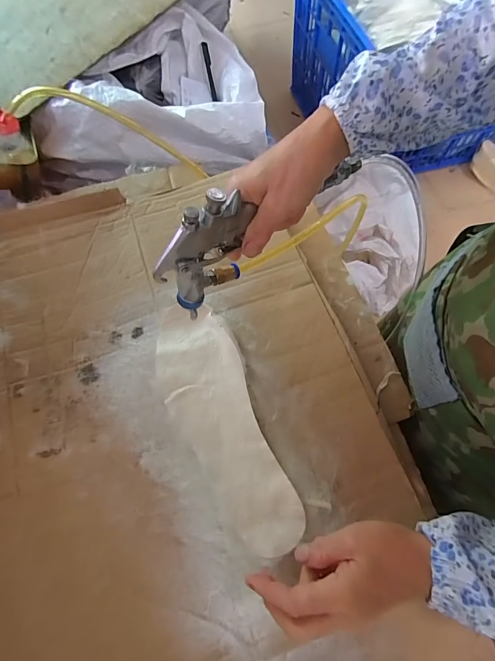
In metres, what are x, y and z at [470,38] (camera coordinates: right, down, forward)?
(0.154, -0.201, 0.242)

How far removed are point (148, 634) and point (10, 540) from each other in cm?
16.2

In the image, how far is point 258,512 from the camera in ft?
1.093

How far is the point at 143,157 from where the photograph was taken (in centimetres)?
61.4

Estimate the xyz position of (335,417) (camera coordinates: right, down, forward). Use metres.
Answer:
(0.096, 0.095, 0.382)

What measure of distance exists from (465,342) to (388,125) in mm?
174

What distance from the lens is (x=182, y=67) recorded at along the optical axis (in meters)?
0.683

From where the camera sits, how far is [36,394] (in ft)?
1.323

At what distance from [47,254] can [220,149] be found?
36.3 centimetres

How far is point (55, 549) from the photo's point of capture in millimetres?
344

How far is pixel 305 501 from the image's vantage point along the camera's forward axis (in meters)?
0.351

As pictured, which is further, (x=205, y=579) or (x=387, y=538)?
(x=205, y=579)

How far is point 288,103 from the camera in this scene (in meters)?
1.594

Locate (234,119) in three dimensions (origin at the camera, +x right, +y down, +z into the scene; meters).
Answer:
(-0.023, -0.375, 0.624)

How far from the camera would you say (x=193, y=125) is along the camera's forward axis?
0.601m

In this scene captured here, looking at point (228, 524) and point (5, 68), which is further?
point (5, 68)

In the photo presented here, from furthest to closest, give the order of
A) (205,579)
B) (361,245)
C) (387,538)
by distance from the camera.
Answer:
(361,245)
(205,579)
(387,538)

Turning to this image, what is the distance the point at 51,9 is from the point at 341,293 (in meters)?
0.711

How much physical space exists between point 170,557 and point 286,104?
70.42 inches

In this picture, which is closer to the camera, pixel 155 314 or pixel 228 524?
pixel 228 524

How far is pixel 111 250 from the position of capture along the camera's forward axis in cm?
47.7

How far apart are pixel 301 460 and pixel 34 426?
294mm

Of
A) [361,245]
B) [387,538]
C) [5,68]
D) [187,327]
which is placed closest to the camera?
[387,538]
